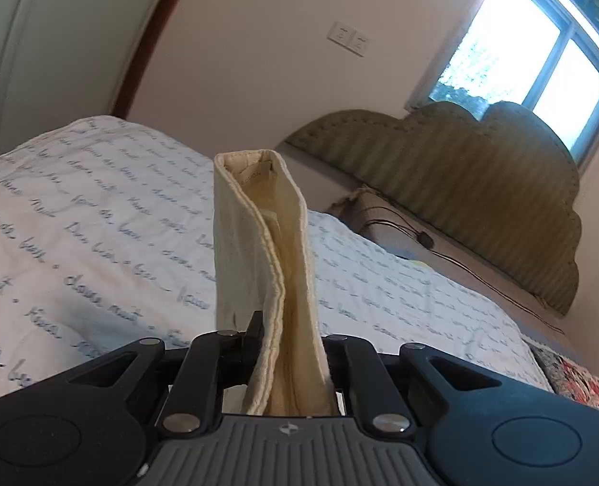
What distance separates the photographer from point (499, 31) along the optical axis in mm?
1309

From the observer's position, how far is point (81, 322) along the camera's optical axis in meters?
0.300

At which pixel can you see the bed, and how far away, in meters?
[52, 211], 0.374 meters

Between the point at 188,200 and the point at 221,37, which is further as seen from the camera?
the point at 221,37

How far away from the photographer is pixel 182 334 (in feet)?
1.203

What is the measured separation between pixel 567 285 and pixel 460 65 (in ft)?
5.025

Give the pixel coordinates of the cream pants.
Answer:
[266,244]

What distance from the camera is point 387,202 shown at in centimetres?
152.8

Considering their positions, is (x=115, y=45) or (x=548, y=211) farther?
(x=548, y=211)

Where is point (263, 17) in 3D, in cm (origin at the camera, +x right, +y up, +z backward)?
(-14.2, 94.2, -127.4)

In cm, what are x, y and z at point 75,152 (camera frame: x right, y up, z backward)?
(-37.4, 15.1, -50.0)

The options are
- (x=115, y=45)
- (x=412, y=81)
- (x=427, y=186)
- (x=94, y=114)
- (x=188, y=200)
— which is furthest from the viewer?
(x=427, y=186)

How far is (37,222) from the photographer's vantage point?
0.344 metres

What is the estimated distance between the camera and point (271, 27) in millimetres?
1295

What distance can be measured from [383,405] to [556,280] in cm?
236.0

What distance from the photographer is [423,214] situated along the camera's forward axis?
1.633 meters

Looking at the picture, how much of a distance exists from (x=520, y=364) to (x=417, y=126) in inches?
41.93

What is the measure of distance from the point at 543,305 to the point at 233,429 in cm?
230.4

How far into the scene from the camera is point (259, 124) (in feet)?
4.892
